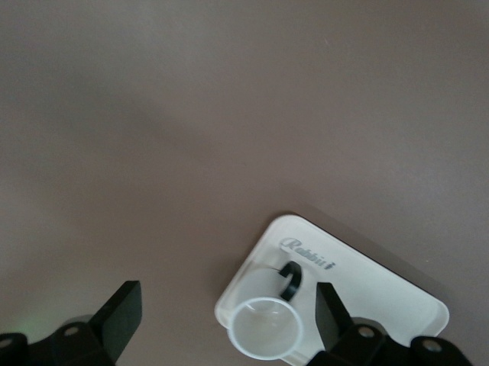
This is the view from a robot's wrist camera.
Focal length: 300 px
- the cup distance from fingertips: 12 inches.
